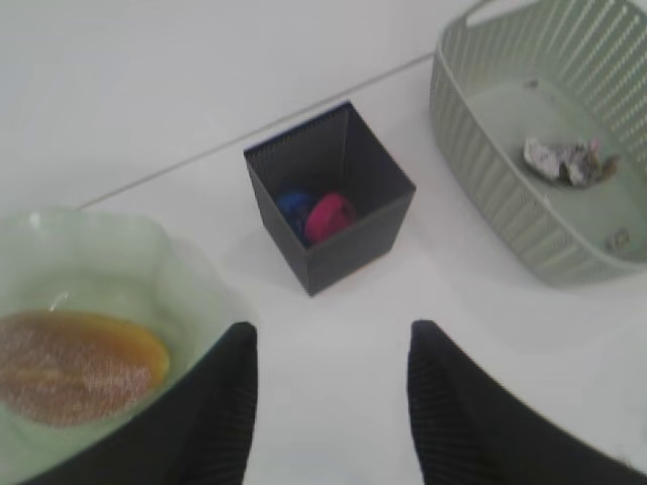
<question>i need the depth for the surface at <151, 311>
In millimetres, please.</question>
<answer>339</answer>
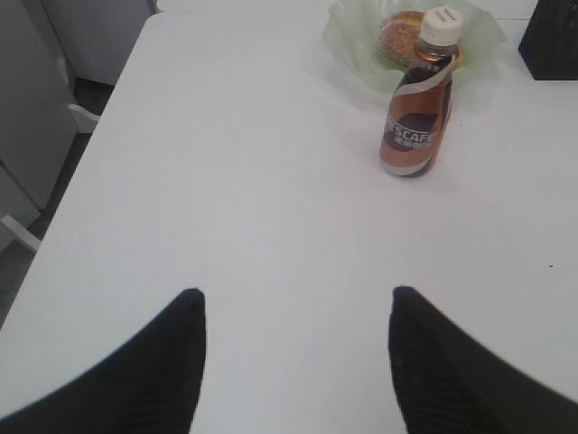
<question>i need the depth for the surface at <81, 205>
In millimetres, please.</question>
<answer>451</answer>
